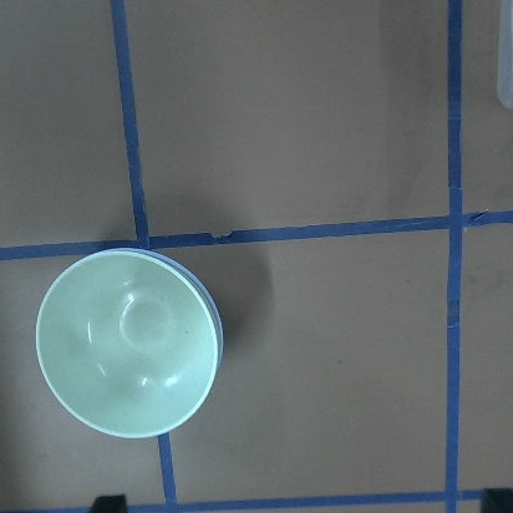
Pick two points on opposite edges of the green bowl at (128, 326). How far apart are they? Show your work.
True size: about 13.7 cm
Edges: (36, 343), (222, 343)
Apparent size = 222 - 36 = 186 px
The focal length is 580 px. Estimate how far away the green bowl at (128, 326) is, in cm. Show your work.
Depth = focal length * true size / apparent size = 580 * 13.7 / 186 = 42.7 cm
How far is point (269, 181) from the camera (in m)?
0.44
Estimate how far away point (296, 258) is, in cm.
45.7
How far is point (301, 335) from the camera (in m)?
0.47
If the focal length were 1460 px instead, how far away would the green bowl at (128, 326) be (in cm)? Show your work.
Depth = focal length * true size / apparent size = 1460 * 13.7 / 186 = 107.5 cm
